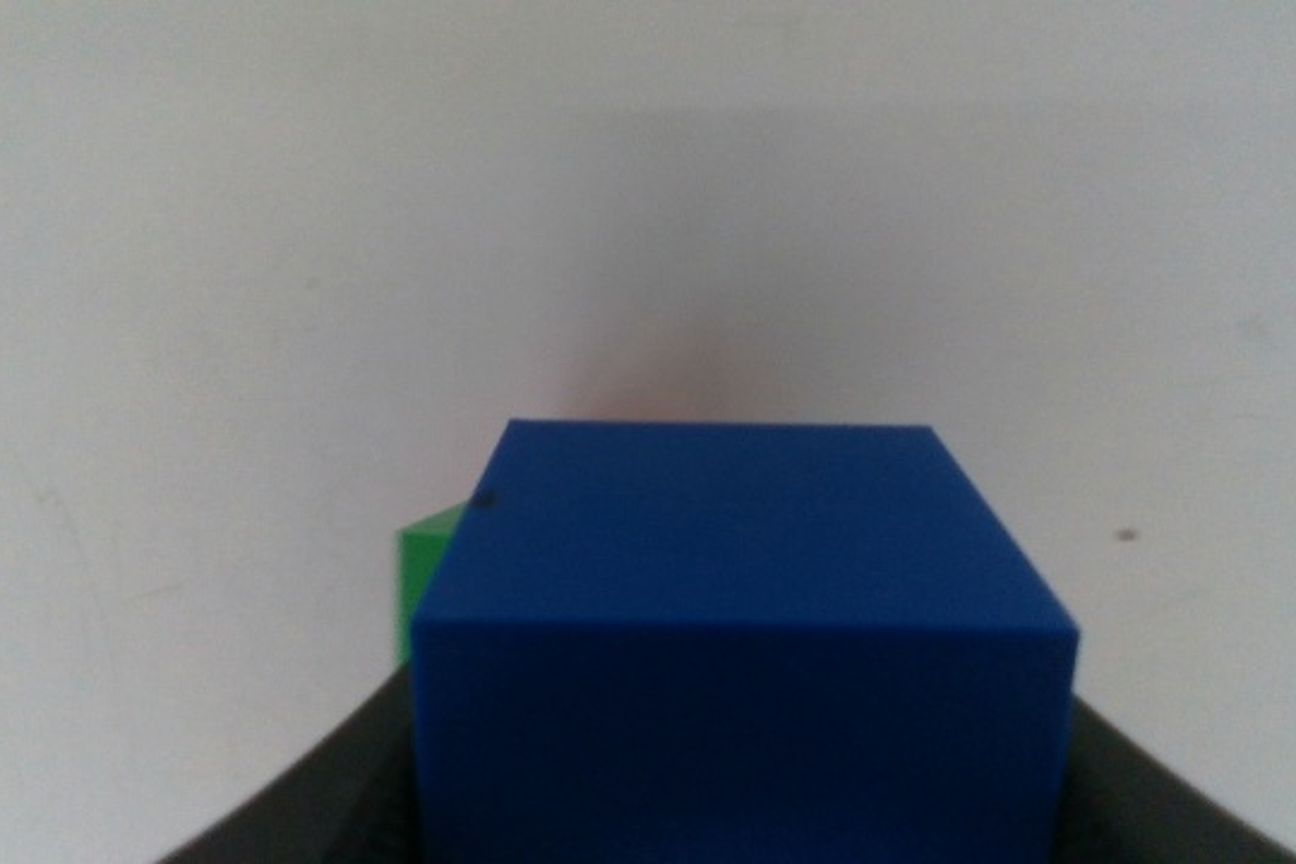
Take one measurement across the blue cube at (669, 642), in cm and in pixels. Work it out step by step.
Physical span ≈ 5.7 cm
Opposite edges: (414, 642), (1076, 642)
Apparent span = 1076 − 414 = 662 px
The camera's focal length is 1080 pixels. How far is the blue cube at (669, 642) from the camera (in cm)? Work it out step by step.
Depth = focal length × physical span ÷ apparent span = 1080 × 5.7 ÷ 662 = 9.3 cm
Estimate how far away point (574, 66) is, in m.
0.28
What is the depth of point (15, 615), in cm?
30.9
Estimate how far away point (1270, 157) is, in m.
0.26
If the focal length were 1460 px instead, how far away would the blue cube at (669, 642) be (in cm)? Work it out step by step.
Depth = focal length × physical span ÷ apparent span = 1460 × 5.7 ÷ 662 = 12.6 cm
